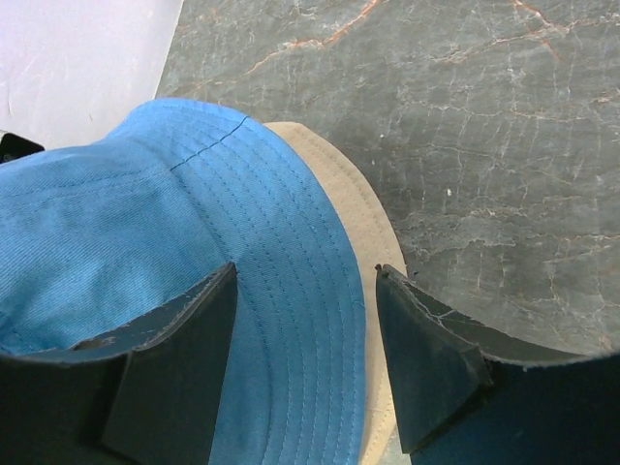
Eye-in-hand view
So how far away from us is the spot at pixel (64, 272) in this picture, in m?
0.128
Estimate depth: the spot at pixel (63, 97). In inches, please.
21.3
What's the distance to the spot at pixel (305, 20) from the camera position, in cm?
39.9
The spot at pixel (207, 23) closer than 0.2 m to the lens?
No
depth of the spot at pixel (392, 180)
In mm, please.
318
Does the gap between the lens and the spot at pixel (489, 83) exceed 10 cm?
Yes
